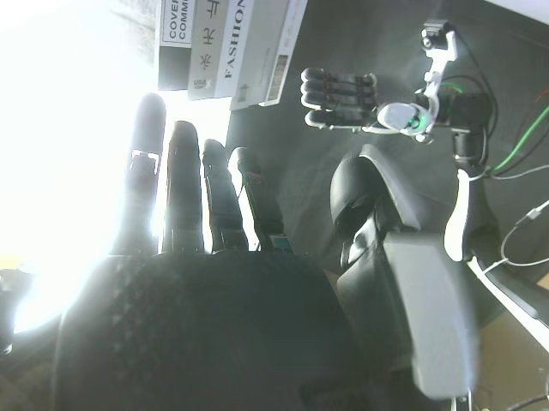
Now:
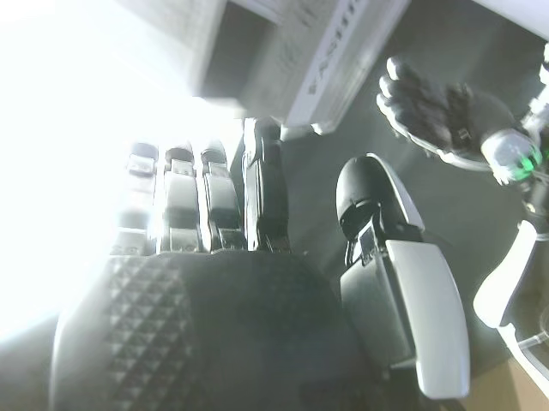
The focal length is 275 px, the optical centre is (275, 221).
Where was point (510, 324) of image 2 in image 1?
[474, 258]
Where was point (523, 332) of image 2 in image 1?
[485, 261]
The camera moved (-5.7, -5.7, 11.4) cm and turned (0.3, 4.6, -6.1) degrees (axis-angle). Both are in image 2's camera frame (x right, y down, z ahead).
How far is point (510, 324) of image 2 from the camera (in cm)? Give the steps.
In image 1: (474, 258)
Lens distortion: too large to triangulate
Depth by eye ≈ 41.9 cm
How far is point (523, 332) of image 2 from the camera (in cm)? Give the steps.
In image 1: (485, 261)
Lens distortion: too large to triangulate
Depth by eye ≈ 41.2 cm
